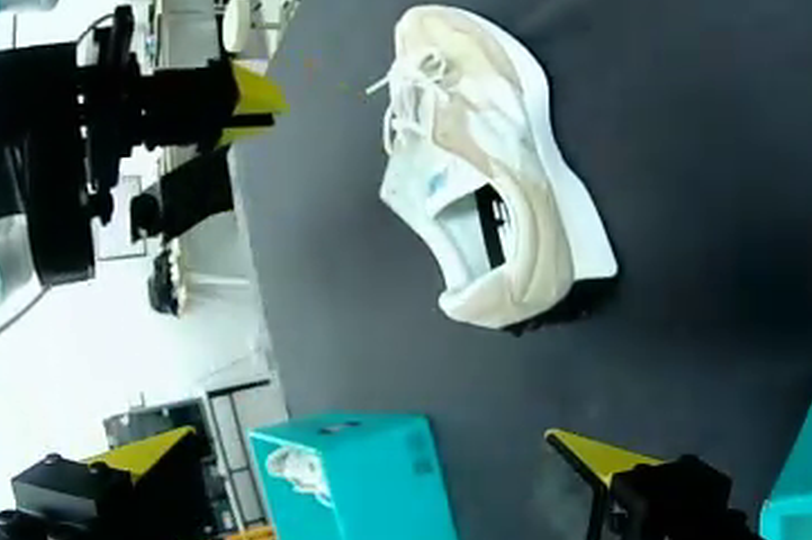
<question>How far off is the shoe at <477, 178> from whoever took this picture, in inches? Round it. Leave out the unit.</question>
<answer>11</answer>
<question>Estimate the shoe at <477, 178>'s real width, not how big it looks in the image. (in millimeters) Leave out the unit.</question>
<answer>132</answer>
